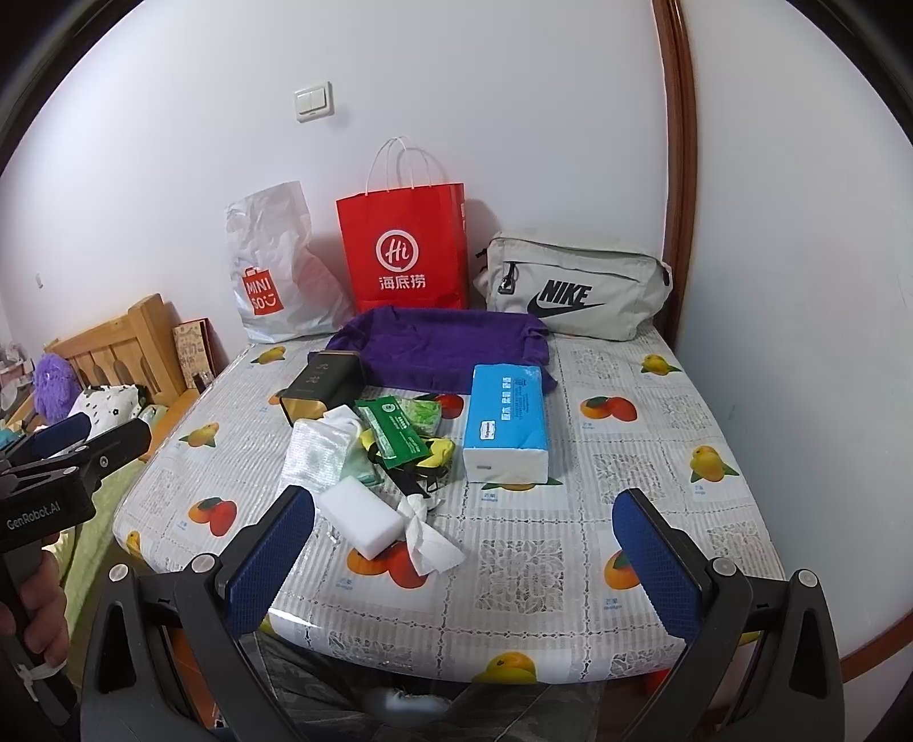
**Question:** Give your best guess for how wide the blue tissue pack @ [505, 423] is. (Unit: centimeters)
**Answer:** ~8.8 centimeters

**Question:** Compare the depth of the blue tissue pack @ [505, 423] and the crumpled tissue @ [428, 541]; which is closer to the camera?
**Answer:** the crumpled tissue

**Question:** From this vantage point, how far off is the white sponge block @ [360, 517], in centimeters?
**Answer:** ~31.1 centimeters

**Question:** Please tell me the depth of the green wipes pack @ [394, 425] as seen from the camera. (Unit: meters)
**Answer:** ~0.412 meters

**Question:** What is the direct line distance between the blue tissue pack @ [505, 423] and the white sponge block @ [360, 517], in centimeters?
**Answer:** ~17.7 centimeters

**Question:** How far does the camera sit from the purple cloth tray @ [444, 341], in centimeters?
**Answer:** ~63.8 centimeters

